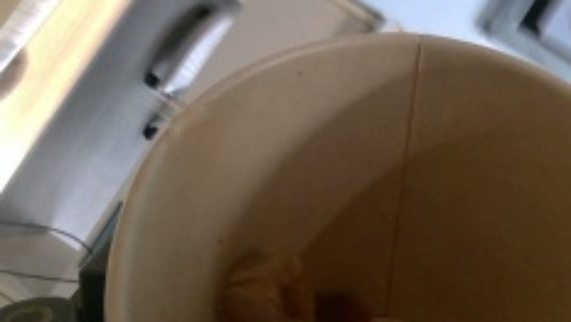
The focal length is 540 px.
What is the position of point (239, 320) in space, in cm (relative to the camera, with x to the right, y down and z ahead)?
(-0.9, 3.2, 10.6)

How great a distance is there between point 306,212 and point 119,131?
201.2 cm

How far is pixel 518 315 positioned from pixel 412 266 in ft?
0.11

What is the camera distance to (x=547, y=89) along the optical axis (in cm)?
8.7

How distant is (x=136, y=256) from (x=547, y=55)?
154.7 centimetres

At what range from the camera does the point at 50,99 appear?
419 millimetres

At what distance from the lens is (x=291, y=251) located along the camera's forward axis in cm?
12.7

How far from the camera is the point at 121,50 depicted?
172.4 cm

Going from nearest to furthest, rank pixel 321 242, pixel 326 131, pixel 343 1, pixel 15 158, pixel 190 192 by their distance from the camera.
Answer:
pixel 190 192 < pixel 326 131 < pixel 321 242 < pixel 15 158 < pixel 343 1

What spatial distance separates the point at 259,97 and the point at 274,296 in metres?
0.04

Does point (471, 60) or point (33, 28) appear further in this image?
point (33, 28)

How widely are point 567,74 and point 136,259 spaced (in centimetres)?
155.8

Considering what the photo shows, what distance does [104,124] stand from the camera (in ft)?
6.25

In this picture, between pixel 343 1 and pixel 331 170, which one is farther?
pixel 343 1

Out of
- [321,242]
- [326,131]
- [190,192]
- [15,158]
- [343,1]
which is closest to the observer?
[190,192]

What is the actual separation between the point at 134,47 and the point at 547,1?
1.26 m

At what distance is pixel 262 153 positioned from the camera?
0.325 ft

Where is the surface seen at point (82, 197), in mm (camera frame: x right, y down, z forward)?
(-751, 139, 2066)

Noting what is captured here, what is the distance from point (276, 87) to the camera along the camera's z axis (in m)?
0.09

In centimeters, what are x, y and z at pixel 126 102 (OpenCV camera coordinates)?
(-55.6, -20.8, 195.7)

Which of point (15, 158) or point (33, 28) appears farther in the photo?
point (15, 158)

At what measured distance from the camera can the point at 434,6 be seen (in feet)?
4.76

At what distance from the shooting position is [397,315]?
155 millimetres
